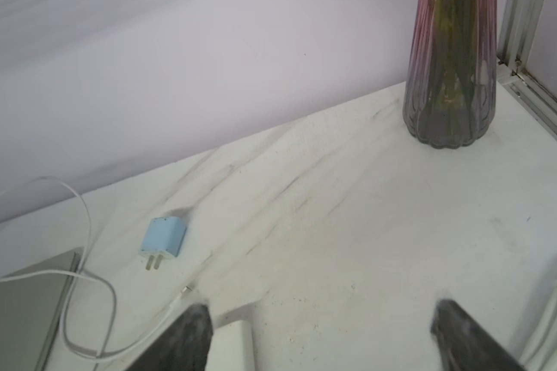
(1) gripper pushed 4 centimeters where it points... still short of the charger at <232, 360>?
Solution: yes
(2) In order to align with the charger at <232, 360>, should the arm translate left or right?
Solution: left
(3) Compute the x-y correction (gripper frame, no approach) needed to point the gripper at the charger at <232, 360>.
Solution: 8.0 centimeters to the left; 18.9 centimeters down
